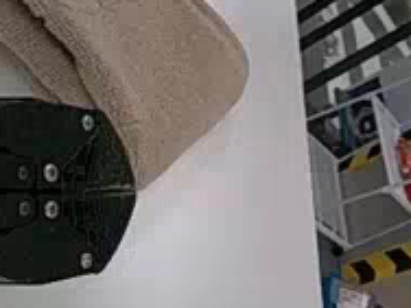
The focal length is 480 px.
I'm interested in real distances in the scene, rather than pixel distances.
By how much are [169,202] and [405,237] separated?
1980 millimetres

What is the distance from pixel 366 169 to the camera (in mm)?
2418

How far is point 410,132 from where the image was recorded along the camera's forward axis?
235.1cm

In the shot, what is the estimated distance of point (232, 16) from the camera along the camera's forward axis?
1.677 ft

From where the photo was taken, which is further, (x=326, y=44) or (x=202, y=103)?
(x=326, y=44)

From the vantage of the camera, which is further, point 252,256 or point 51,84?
point 252,256

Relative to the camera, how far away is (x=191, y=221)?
1.088 ft

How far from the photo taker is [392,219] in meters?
2.12

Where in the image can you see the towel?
(160, 68)

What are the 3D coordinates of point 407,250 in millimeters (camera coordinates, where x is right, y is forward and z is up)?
(914, 2010, -435)

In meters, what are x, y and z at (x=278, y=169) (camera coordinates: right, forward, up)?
(0.071, 0.453, -0.015)

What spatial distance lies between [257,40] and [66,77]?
29.5cm

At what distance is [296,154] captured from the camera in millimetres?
492

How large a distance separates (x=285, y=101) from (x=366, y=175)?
6.638 ft

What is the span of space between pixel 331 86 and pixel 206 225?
9.247 ft

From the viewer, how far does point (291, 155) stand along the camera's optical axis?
480mm

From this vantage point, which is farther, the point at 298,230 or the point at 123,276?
the point at 298,230

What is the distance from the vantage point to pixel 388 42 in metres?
2.08
